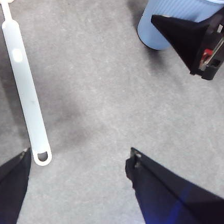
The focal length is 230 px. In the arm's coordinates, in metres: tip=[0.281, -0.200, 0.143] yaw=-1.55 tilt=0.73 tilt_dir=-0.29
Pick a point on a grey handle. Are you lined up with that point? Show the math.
Grey handle: pixel (25, 96)
Spot straight below the gripper: (47, 172)
Error right in the picture: about -0.030 m
Error up in the picture: about 0.079 m
Picture right, in the arm's axes = (cos(yaw), sin(yaw)) = (cos(-1.55), sin(-1.55)) = (0.021, -1.000)
Picture up, in the arm's axes = (-sin(yaw), cos(yaw)) = (1.000, 0.021)
Move = error right * picture right + error up * picture up = -0.030 * (0.021, -1.000) + 0.079 * (1.000, 0.021) = (0.078, 0.032) m
New position = tip + move = (0.281, -0.200) + (0.078, 0.032) = (0.359, -0.168) m
Distance to move = sqrt(0.078^2 + 0.032^2) = 0.084 m
Lined up (within 0.02 m)? 0.084 >= 0.02, so no
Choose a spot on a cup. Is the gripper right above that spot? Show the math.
Cup: pixel (169, 12)
Spot straight below the gripper: (47, 172)
Error right in the picture: about 0.120 m
Error up in the picture: about 0.174 m
Picture right, in the arm's axes = (cos(yaw), sin(yaw)) = (cos(-1.55), sin(-1.55)) = (0.021, -1.000)
Picture up, in the arm's axes = (-sin(yaw), cos(yaw)) = (1.000, 0.021)
Move = error right * picture right + error up * picture up = 0.120 * (0.021, -1.000) + 0.174 * (1.000, 0.021) = (0.177, -0.116) m
New position = tip + move = (0.281, -0.200) + (0.177, -0.116) = (0.458, -0.316) m
Distance to move = sqrt(0.177^2 + (-0.116)^2) = 0.212 m
Lined up (within 0.02 m)? 0.212 >= 0.02, so no
